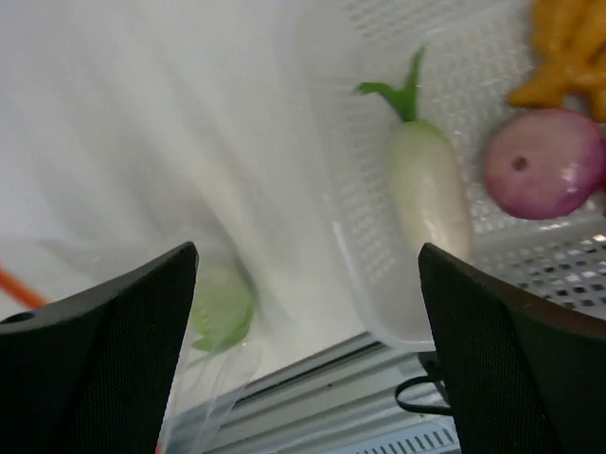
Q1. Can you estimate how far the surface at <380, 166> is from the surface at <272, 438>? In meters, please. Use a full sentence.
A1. The estimated distance from the surface at <380, 166> to the surface at <272, 438> is 0.388 meters.

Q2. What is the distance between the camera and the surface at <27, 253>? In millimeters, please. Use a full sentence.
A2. The range from the camera to the surface at <27, 253> is 565 millimeters.

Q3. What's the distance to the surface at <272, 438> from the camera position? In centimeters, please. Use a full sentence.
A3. The surface at <272, 438> lies at roughly 47.3 centimeters from the camera.

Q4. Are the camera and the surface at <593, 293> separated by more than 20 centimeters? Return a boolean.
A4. true

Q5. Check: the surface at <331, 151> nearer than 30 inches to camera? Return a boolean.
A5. true

